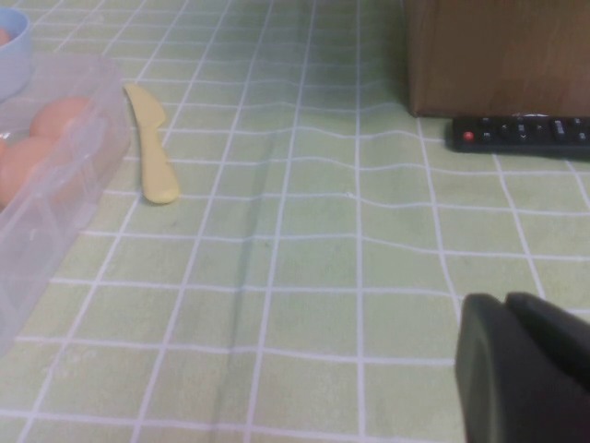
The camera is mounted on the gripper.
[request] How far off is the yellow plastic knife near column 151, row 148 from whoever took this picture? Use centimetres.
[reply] 40.7 cm
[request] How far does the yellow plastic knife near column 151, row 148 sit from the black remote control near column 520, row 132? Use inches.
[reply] 10.3 in
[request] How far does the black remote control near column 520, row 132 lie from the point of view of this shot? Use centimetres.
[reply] 39.4 cm
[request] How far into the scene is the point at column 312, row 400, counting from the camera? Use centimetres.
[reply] 24.8 cm
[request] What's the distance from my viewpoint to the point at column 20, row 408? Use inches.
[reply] 10.0 in
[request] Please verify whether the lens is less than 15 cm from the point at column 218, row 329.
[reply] no
